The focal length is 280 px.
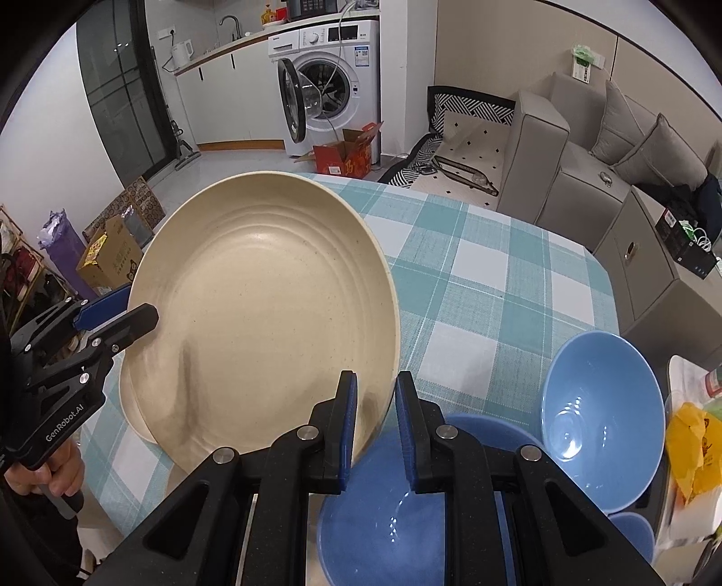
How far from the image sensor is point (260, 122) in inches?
57.05

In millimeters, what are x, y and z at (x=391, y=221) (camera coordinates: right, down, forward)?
(27, -140, 411)

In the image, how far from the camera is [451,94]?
4.110 feet

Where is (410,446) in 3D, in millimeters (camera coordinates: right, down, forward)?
(11, 40, 76)

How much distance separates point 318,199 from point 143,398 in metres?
0.18

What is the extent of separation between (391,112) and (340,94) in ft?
0.92

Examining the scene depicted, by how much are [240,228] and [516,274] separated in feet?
1.13

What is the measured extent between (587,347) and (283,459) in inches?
10.43

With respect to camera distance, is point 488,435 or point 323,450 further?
point 488,435

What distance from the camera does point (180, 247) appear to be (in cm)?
16.1

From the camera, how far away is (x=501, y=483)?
0.207 ft

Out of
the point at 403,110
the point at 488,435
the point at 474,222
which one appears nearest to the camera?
the point at 488,435

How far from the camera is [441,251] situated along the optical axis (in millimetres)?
374

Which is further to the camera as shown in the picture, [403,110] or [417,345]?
[403,110]

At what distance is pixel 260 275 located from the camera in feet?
0.54

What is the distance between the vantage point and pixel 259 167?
147.8 centimetres

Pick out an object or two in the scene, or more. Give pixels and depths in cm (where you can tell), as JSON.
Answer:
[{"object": "table", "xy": [488, 280], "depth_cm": 34.5}, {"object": "yellow bag", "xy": [691, 455]}]

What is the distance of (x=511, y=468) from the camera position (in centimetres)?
6.4
